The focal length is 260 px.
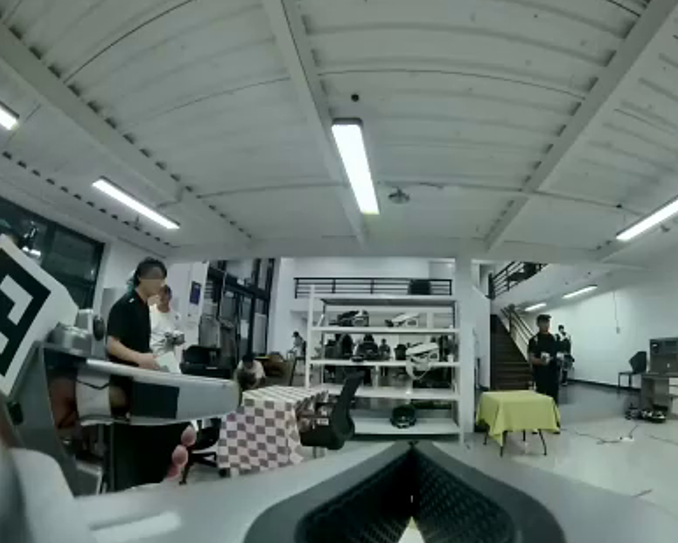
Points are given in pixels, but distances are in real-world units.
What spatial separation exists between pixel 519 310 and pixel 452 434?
428.6 centimetres

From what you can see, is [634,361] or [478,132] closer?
[478,132]

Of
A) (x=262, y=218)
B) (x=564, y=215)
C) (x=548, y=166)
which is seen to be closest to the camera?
(x=548, y=166)

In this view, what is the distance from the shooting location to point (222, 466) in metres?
1.876

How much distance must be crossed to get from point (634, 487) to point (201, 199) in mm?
5659

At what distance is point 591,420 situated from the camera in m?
2.433

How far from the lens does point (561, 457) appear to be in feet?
5.435

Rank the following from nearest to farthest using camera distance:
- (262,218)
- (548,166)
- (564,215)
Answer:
(548,166)
(564,215)
(262,218)

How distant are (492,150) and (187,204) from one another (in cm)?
354.0

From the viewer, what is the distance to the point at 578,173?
195.9 centimetres

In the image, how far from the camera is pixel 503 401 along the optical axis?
6.795ft

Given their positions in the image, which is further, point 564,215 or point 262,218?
point 262,218

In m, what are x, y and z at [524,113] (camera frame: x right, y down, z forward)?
(1.331, -1.320, 1.640)

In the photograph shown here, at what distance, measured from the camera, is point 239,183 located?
3231 mm

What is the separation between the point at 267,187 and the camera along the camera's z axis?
3255mm

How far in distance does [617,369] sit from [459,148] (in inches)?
210.71

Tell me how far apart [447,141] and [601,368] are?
18.570 feet

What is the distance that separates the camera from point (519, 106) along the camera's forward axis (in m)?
1.606

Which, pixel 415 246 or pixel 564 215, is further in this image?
pixel 415 246

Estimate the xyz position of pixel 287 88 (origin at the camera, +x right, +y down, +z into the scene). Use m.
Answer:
(-0.447, -1.369, 1.928)

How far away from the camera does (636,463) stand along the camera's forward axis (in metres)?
1.075

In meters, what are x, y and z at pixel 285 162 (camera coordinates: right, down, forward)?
(-0.575, -1.117, 2.807)

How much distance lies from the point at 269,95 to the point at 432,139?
1.377 meters
